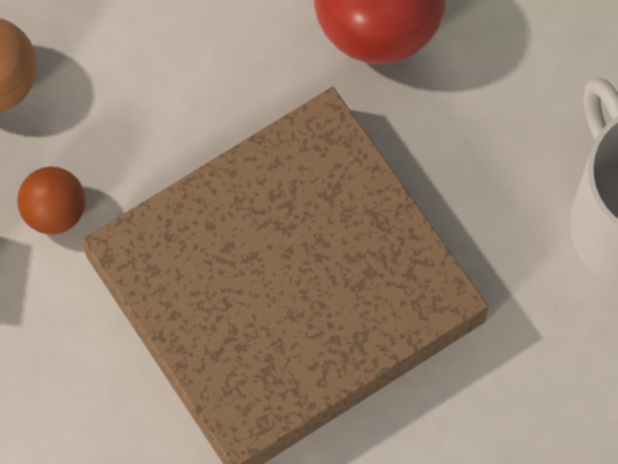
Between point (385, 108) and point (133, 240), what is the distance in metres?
0.178

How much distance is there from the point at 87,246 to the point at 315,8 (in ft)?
0.649

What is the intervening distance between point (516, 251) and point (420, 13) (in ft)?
0.496

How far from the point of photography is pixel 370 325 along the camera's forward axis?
1465 mm

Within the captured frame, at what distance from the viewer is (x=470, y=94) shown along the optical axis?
154.7 cm

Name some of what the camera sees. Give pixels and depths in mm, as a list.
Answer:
- mug [587, 205]: 1449 mm
- box [285, 281]: 1473 mm

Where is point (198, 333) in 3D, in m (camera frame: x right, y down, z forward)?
(-0.063, 0.057, 1.462)

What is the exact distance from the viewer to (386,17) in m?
1.491

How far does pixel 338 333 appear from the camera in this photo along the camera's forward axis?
1.463m

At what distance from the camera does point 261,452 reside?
1444 mm

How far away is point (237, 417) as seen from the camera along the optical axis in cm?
144.7

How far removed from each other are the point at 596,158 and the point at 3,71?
34.6 cm

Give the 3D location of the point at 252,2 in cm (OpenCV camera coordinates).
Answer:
(-3.4, -13.9, 156.4)

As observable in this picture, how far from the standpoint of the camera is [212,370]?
4.775ft

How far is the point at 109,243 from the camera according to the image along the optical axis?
147.9cm
